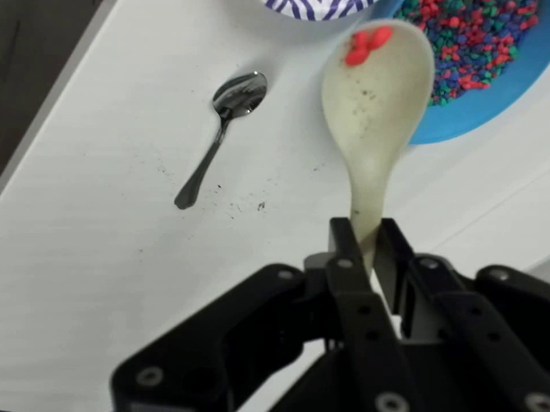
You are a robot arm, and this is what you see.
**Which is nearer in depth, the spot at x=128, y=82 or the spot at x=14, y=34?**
spot at x=128, y=82

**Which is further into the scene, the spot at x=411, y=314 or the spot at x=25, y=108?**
spot at x=25, y=108

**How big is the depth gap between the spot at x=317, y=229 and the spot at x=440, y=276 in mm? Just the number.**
452

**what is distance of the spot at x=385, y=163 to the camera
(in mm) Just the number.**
148

